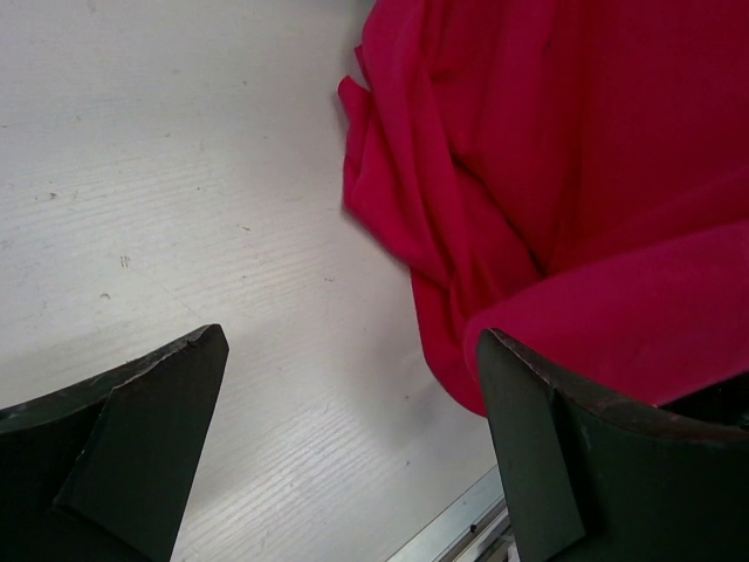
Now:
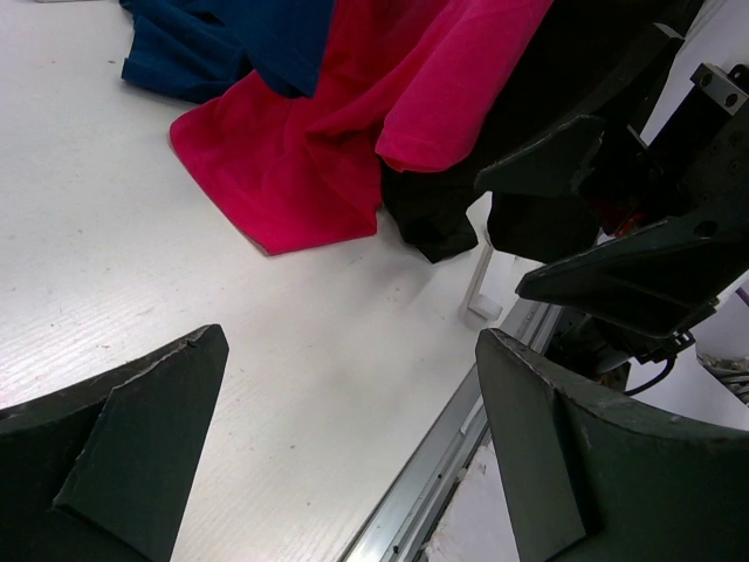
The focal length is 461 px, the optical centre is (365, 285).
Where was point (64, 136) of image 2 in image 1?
out of view
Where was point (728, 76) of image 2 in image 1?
moved
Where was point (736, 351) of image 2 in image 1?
out of view
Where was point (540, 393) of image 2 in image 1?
on the gripper
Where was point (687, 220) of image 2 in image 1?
out of view
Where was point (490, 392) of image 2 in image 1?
on the gripper
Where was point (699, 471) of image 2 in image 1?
on the gripper
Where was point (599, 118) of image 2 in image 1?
out of view
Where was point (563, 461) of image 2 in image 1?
on the gripper
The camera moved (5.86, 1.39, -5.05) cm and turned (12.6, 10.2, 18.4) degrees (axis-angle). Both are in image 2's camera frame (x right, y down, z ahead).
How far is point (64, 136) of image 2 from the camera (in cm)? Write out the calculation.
Match in image 1: out of view, so can't triangulate
Estimated depth ≈ 38.6 cm
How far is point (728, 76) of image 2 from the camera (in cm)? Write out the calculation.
Match in image 1: it moved, so can't triangulate
Estimated depth ≈ 22.0 cm
